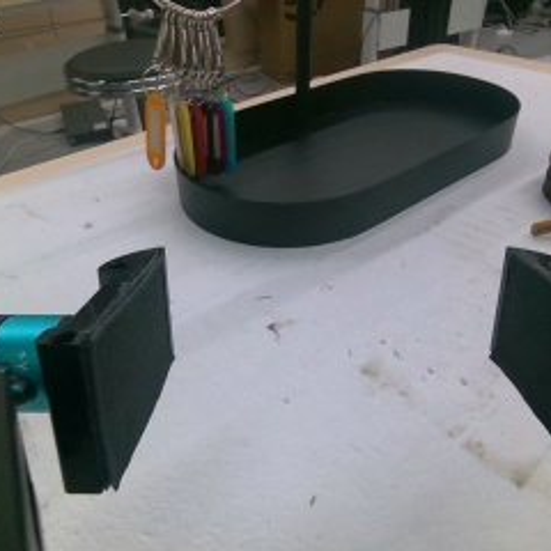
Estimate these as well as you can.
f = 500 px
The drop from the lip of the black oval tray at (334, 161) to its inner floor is 1.1 inches.
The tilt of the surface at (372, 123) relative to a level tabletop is 2 degrees.
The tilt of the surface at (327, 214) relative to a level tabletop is 90 degrees.
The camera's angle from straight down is 52 degrees.
